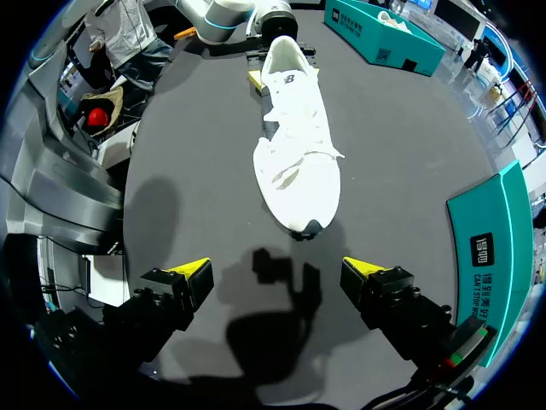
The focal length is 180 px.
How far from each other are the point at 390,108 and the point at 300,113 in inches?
10.06

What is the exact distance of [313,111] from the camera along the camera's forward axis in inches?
7.70

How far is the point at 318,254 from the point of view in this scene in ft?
0.743

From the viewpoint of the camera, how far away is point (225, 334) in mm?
196

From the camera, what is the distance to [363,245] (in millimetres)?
225

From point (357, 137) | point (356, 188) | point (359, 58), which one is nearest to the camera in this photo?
point (356, 188)

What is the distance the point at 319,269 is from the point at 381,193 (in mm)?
148

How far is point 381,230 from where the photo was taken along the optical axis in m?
0.229

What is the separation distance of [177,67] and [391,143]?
2.019 feet

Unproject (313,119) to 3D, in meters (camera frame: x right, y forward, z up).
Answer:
(0.043, 0.196, 0.091)

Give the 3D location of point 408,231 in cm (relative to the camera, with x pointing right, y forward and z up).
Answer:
(20.5, 22.4, -5.4)

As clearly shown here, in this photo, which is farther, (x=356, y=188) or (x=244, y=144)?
(x=244, y=144)

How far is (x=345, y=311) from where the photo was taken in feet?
0.652

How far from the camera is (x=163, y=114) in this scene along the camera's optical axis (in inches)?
12.80

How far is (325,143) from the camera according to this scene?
19.6 cm

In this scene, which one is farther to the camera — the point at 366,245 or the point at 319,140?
the point at 366,245

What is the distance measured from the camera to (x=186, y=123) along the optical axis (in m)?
0.308

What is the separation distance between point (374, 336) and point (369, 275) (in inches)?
8.61

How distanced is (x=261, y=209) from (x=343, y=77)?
0.347 m

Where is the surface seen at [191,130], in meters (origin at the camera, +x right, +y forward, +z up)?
(-0.163, 0.301, 0.126)

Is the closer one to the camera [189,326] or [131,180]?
[189,326]

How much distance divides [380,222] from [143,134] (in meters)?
0.497

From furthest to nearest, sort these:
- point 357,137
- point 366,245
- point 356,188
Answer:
point 357,137 > point 356,188 > point 366,245
